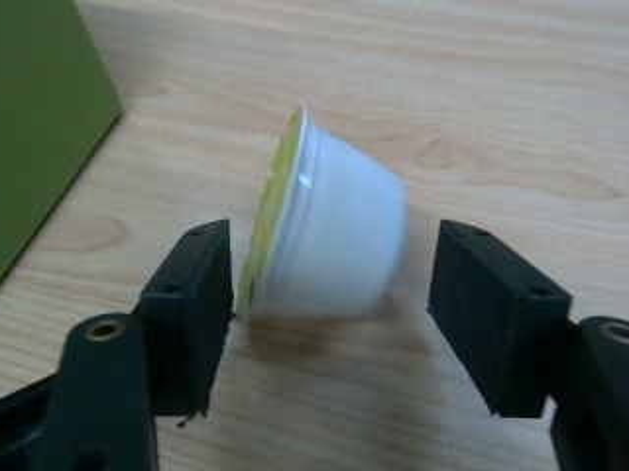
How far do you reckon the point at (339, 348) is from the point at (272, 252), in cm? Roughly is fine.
4 centimeters.

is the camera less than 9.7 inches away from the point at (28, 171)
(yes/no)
Yes.

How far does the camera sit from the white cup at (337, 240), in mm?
86 millimeters.

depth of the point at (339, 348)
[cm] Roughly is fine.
11 centimeters.

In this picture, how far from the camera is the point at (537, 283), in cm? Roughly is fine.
7 centimeters.

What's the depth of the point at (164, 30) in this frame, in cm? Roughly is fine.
19 centimeters.

